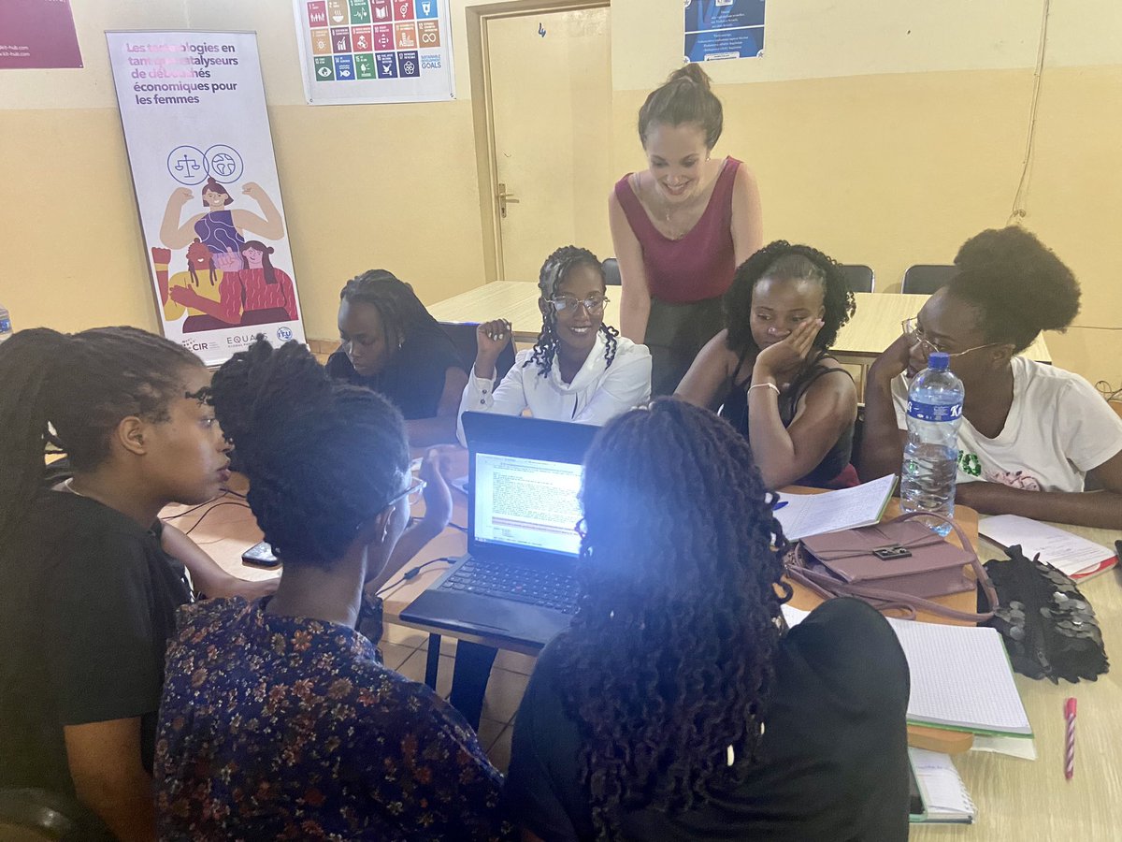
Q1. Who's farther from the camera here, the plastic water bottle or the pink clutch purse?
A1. plastic water bottle

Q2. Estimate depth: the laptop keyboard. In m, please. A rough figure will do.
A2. 1.5

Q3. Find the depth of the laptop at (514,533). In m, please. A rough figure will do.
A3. 1.6

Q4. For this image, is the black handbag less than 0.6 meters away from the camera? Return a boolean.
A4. False

